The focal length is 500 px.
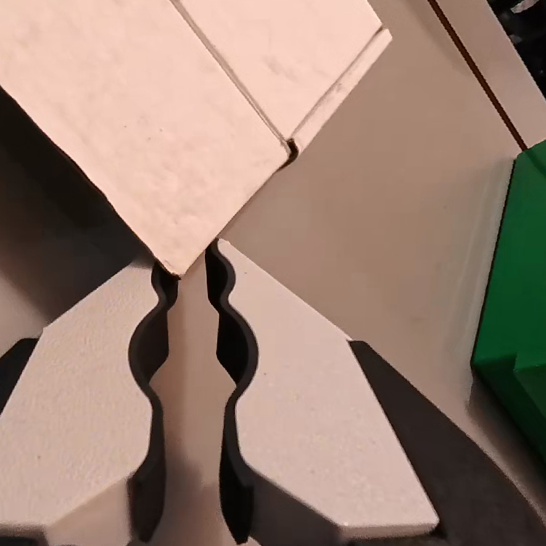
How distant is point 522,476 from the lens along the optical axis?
0.299 metres

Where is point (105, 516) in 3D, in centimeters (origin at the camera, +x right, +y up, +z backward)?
(-2.4, -3.4, -6.4)

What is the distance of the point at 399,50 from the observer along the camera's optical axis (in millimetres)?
373

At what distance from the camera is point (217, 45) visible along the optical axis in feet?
0.435

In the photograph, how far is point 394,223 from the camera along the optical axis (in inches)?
11.35

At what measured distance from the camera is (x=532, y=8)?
1.826 m

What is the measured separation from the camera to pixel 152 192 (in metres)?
0.114

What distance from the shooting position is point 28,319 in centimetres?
12.3

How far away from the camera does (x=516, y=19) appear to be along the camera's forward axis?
1.920 m

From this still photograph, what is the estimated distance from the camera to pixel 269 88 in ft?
0.467
